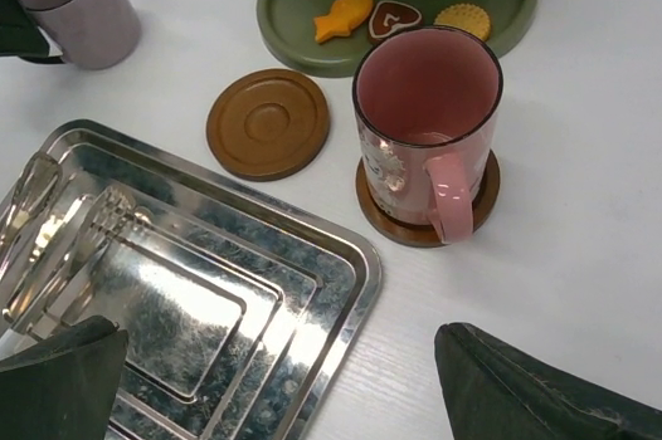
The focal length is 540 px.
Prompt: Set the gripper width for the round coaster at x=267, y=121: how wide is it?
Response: 107 mm.

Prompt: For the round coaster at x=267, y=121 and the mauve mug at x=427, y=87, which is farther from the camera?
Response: The round coaster.

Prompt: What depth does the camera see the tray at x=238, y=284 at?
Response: 431 mm.

